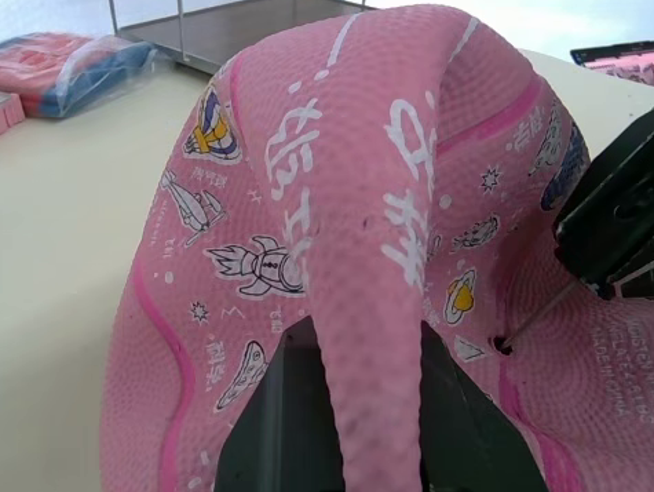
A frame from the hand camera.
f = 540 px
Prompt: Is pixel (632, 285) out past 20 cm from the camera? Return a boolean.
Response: false

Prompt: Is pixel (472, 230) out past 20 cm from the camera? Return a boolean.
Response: false

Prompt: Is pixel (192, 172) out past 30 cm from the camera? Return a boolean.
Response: false

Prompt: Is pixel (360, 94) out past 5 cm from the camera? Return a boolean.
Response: true

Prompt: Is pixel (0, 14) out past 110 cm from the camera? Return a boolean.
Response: false

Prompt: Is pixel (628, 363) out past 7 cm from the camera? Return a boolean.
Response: true

